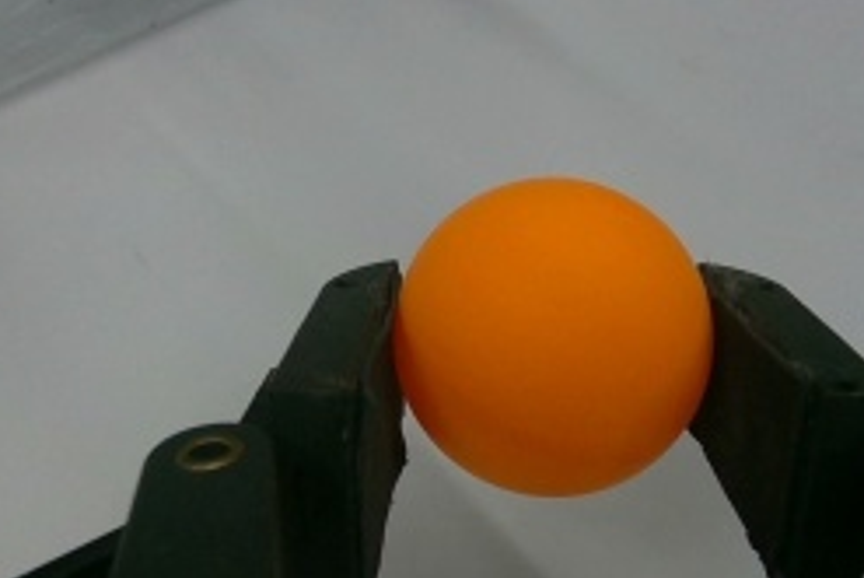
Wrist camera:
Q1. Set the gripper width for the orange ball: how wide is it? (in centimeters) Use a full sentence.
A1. Side to side, the width of the orange ball is about 3.5 centimetres.

